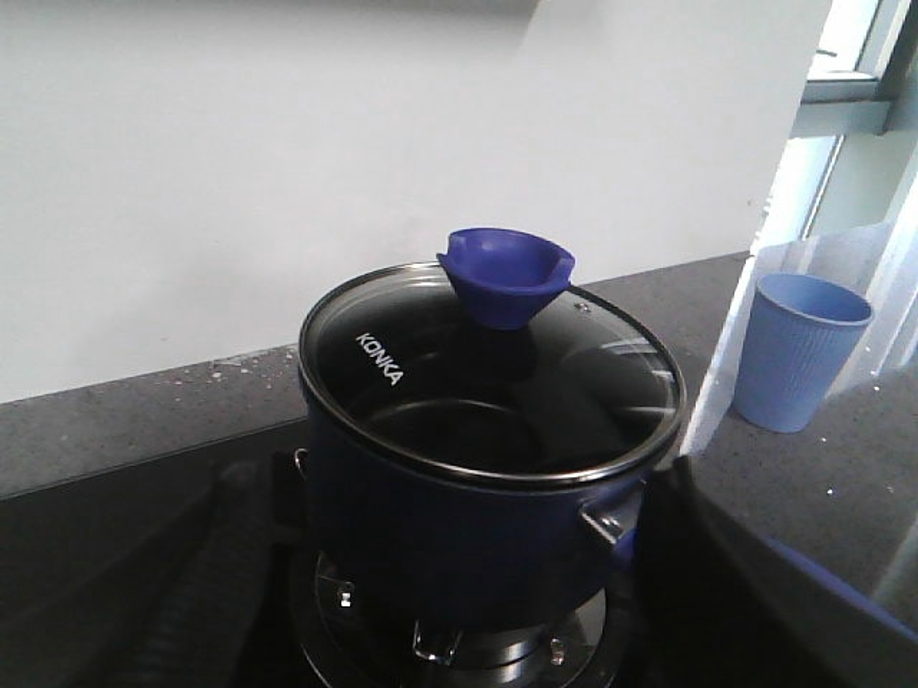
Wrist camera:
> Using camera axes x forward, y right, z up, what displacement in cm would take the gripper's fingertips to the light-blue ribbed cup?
37.2, 23.9, 2.9
